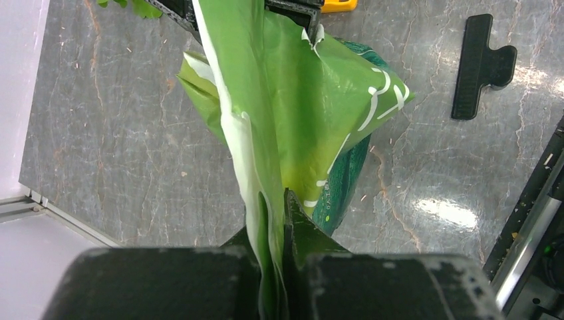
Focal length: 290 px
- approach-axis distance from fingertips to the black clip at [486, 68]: 16.1 cm
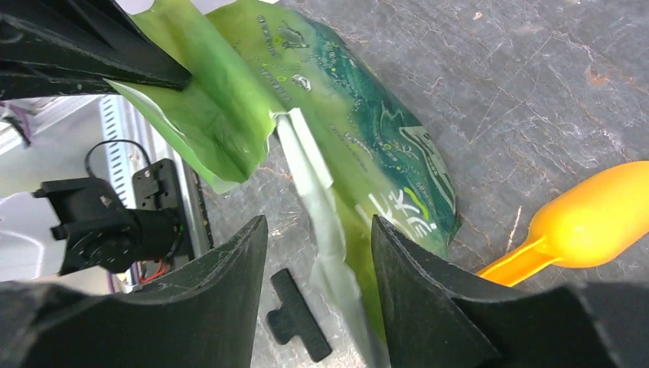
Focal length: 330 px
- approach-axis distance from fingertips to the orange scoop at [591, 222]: 5.5 cm
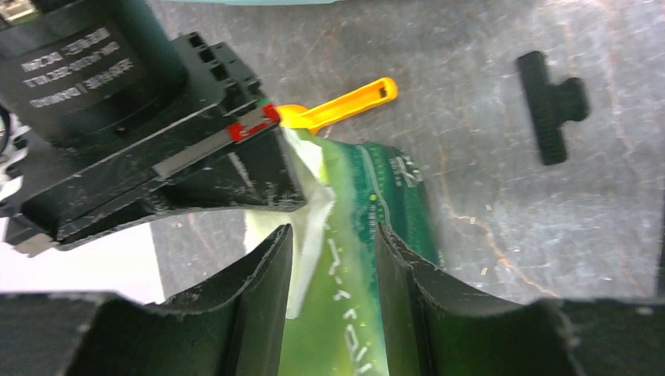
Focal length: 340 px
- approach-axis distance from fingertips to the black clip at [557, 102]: 16.2 cm
